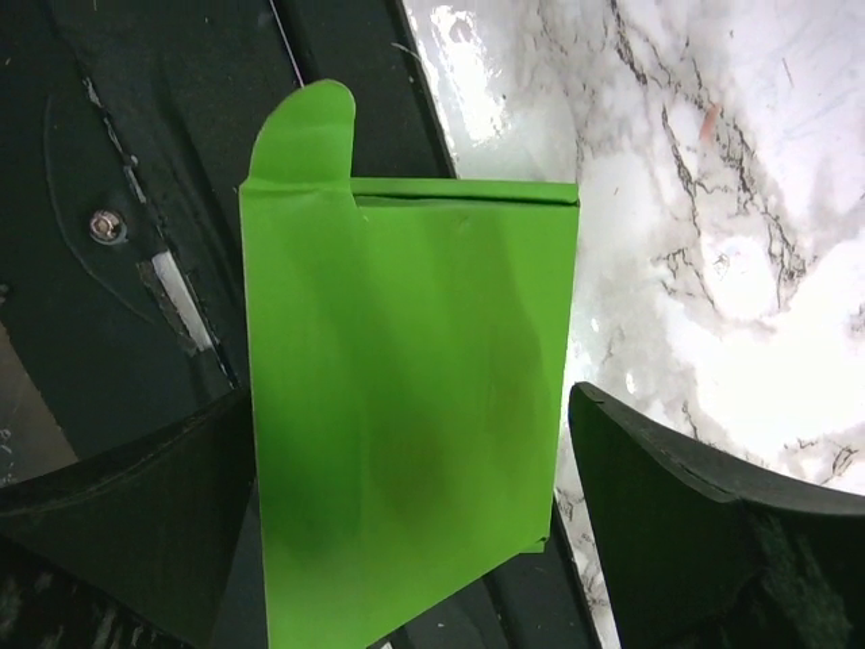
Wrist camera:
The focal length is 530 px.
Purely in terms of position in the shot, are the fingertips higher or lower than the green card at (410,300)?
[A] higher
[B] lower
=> B
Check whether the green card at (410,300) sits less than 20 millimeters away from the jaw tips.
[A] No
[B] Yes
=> A
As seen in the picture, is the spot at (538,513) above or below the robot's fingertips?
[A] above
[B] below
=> B
